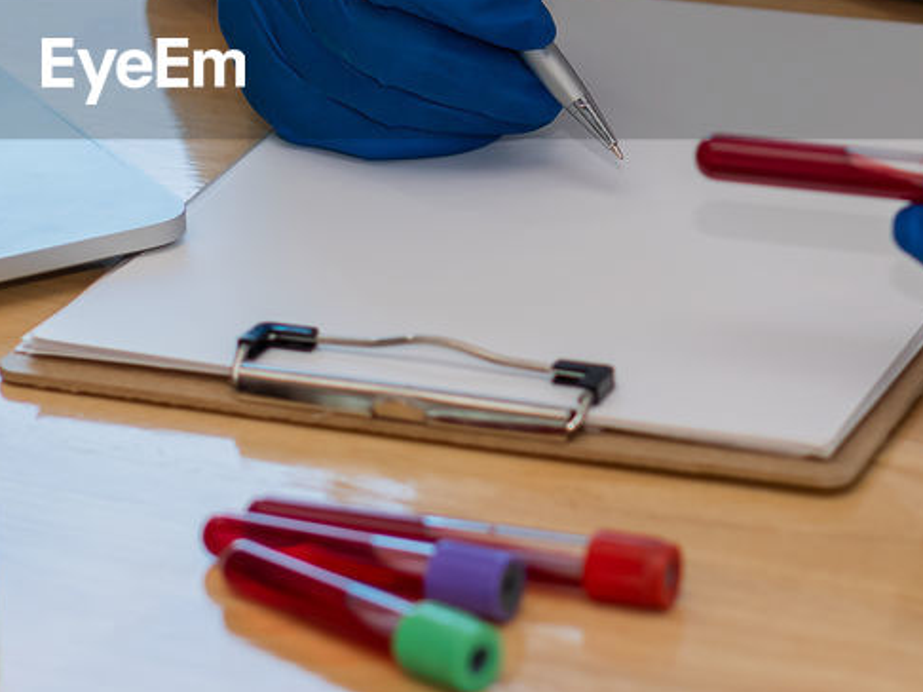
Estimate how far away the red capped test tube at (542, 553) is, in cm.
68.4
